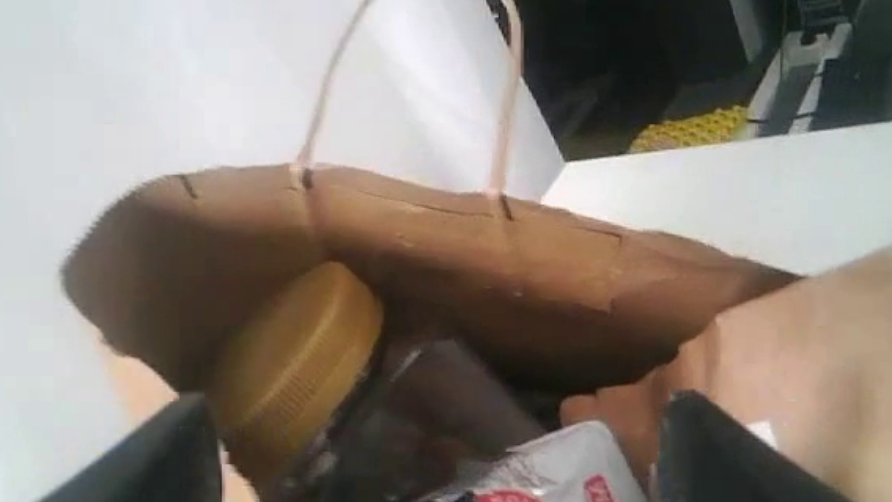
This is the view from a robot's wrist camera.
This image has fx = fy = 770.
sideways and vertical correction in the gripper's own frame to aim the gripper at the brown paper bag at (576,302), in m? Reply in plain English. Aligning the claw with the brown paper bag at (576,302) in the gripper frame takes 0.048 metres right and 0.042 metres down.
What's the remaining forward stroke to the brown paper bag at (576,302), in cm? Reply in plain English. Ignoring sideways offset, the brown paper bag at (576,302) is ahead of the fingertips along the gripper's axis by 14.0 centimetres.
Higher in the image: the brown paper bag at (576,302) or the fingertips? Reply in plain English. In the image, the brown paper bag at (576,302) appears higher than the fingertips.
